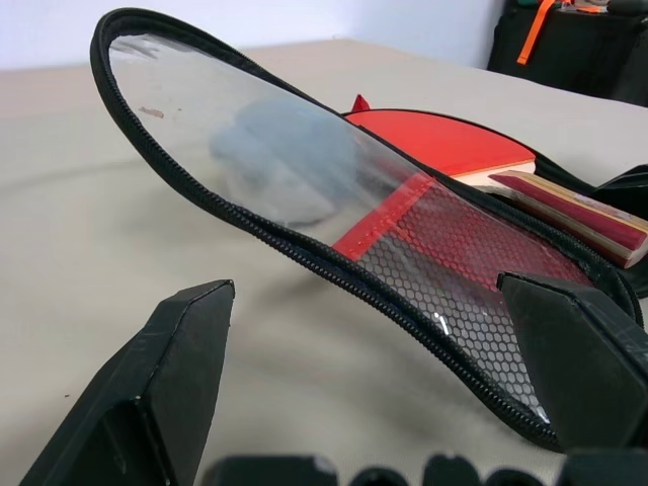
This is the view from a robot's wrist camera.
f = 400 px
[request] In terms of distance to the camera, which is greater: point (576,255) or point (614,37)?
A: point (614,37) B: point (576,255)
[reply] A
[request] is the camera less than 60 mm away from point (545,385)
A: Yes B: No
[reply] B
[request] Which of these is closer to the viewer: point (545,301) or point (599,277)?
A: point (599,277) B: point (545,301)
[reply] B
